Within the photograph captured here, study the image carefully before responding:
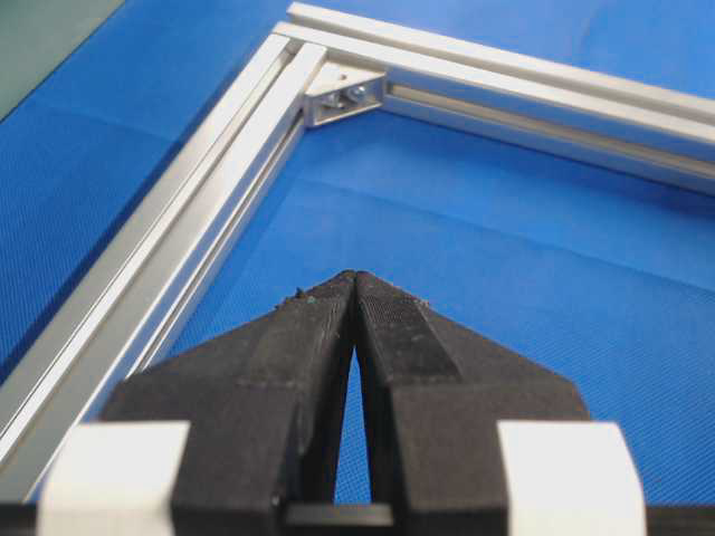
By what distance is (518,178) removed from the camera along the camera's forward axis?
316 mm

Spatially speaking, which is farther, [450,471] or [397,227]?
[397,227]

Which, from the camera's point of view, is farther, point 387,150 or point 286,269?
point 387,150

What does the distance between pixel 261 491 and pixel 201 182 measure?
8.40 inches

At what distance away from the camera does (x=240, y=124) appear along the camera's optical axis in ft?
0.940

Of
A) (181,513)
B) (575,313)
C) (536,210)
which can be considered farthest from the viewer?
(536,210)

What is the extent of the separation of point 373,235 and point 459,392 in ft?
0.714

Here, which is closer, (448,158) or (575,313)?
(575,313)

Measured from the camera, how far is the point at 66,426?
19.2cm

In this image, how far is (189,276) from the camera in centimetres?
23.9

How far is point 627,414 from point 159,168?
8.22 inches

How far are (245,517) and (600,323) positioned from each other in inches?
9.20

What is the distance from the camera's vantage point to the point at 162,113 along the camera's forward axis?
0.328 meters

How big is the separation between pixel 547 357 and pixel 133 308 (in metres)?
0.146

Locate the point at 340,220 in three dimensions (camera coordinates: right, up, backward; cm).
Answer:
(-0.2, 1.8, -29.3)

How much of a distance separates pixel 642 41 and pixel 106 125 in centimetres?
28.2

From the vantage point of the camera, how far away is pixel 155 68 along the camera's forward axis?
0.349 meters

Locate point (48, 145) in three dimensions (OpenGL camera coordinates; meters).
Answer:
(-0.130, 0.052, -0.312)

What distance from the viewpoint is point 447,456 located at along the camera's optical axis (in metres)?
0.065

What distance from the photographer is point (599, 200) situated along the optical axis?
1.020ft

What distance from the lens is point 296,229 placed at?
288mm

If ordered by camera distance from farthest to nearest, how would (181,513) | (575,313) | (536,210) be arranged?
(536,210) → (575,313) → (181,513)

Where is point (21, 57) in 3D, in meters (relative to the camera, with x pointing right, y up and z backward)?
(-0.157, 0.100, -0.344)
